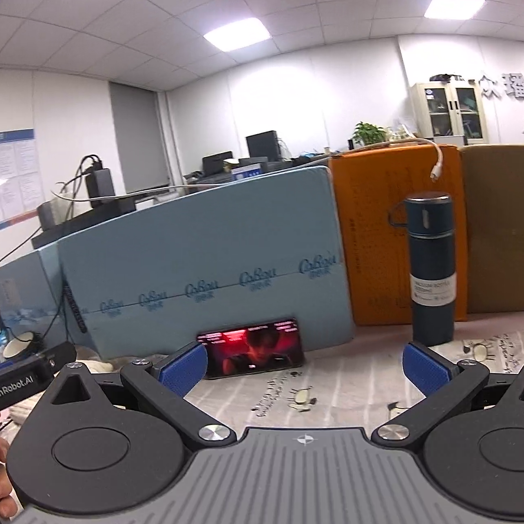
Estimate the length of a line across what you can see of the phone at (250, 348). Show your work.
Actual size: about 7.2 cm
Opposite edges: (247, 326), (255, 372)
Apparent size = sqrt((255 - 247)^2 + (372 - 326)^2) = 47 px
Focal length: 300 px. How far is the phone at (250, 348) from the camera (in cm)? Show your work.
Distance from the camera = focal length * actual size / apparent size = 300 * 7.2 / 47 = 46.0 cm
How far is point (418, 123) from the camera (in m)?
3.253
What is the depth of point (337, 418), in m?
0.306
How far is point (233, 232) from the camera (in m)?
0.413
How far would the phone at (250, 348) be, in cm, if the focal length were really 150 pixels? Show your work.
Distance from the camera = focal length * actual size / apparent size = 150 * 7.2 / 47 = 23.0 cm
